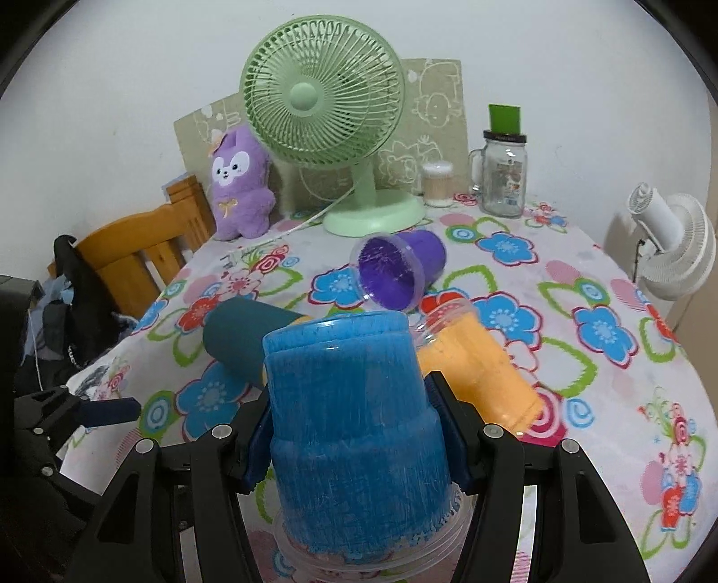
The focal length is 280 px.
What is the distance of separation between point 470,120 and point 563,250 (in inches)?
12.09

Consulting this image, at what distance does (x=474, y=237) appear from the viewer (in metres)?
0.352

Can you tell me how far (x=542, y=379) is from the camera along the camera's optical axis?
172 mm

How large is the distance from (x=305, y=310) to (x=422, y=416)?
22.0 cm

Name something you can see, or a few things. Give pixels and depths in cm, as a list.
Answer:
- blue cup [355,431]: 6.9 cm
- floral-clothed table [584,359]: 17.3 cm

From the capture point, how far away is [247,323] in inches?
7.72

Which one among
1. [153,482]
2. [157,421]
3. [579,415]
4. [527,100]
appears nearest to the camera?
[153,482]

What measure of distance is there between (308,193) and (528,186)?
47.6cm

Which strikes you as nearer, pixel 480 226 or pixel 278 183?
pixel 480 226

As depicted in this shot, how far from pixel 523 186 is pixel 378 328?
16.52 inches

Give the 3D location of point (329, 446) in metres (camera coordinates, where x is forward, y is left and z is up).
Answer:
(0.068, 0.007, -0.038)

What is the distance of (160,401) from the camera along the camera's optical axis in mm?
211

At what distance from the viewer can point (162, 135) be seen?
421 mm

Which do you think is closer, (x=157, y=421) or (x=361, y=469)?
(x=361, y=469)

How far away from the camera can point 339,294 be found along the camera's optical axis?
0.972 ft

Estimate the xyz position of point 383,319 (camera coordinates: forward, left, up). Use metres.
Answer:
(0.080, -0.008, -0.003)

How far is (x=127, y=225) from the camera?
20.33 inches

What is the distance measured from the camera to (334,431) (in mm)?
69
